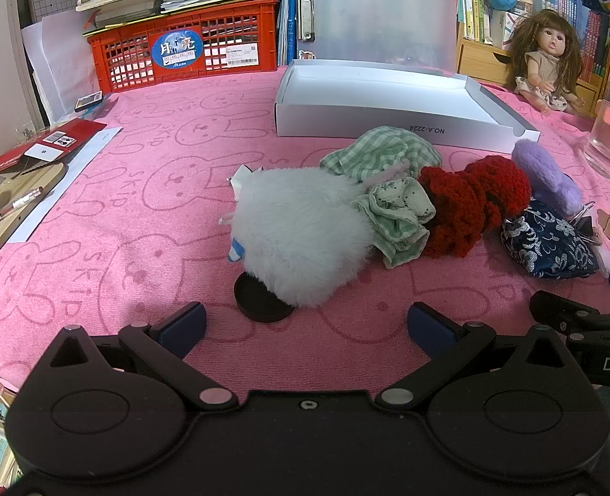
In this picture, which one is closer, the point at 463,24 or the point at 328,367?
the point at 328,367

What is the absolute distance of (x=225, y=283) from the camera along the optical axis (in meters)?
0.17

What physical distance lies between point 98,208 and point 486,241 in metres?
0.31

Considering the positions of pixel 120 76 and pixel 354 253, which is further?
pixel 120 76

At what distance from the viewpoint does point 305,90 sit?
385mm

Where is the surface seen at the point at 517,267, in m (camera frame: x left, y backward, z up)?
(-0.144, -0.175, -0.015)

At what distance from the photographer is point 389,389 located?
2.52 inches

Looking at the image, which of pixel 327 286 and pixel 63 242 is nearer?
pixel 327 286

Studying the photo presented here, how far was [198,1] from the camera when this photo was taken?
38.2 cm

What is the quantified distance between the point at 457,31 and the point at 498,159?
522 mm

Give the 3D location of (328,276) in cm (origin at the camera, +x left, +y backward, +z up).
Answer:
(-1.0, -14.0, -1.3)

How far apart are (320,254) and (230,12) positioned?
1.702ft

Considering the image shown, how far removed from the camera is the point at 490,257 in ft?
0.59

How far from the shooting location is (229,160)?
262mm

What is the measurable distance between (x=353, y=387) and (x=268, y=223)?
0.283ft

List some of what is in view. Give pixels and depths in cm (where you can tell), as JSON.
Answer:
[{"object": "purple plush", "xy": [546, 173], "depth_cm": 17.4}, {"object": "red crate", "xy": [185, 49], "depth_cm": 46.2}, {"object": "navy floral pouch", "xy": [550, 244], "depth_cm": 14.7}, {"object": "black round lid", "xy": [260, 302], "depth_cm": 15.7}, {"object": "doll", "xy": [546, 61], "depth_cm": 40.5}, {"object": "shallow white box", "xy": [393, 124]}]

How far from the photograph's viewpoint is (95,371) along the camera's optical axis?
60 mm

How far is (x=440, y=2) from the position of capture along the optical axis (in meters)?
0.41
